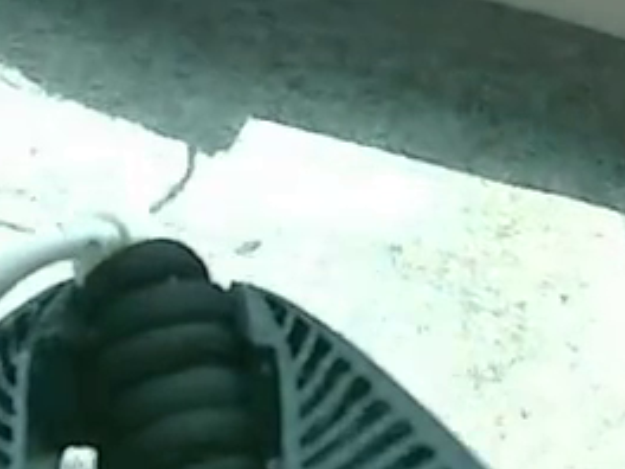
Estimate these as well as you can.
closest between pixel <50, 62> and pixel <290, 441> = Pixel <290, 441>
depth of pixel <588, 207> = 0.369 meters
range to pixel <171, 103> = 0.344 meters
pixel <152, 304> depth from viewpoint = 0.120 meters
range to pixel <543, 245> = 0.351 meters
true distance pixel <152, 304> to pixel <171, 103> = 0.232 meters
